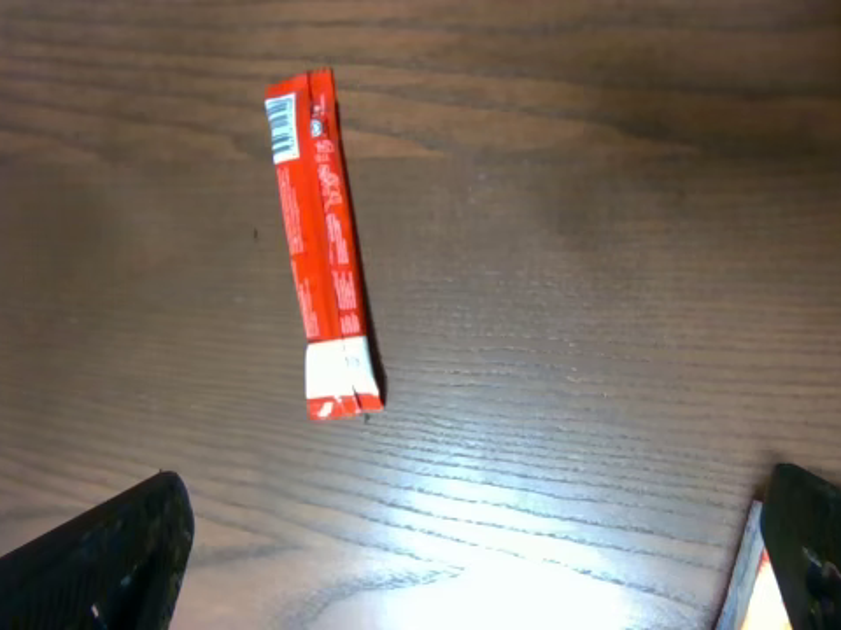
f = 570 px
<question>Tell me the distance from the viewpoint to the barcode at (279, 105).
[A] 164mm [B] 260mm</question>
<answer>B</answer>
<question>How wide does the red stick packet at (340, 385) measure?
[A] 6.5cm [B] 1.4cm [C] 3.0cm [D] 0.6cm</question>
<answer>C</answer>
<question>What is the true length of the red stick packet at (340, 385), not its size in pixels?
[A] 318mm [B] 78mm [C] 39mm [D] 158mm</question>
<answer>D</answer>
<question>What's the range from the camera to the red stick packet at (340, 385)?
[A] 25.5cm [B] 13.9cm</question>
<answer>A</answer>
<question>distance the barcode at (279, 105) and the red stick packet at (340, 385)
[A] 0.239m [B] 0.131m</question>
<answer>B</answer>
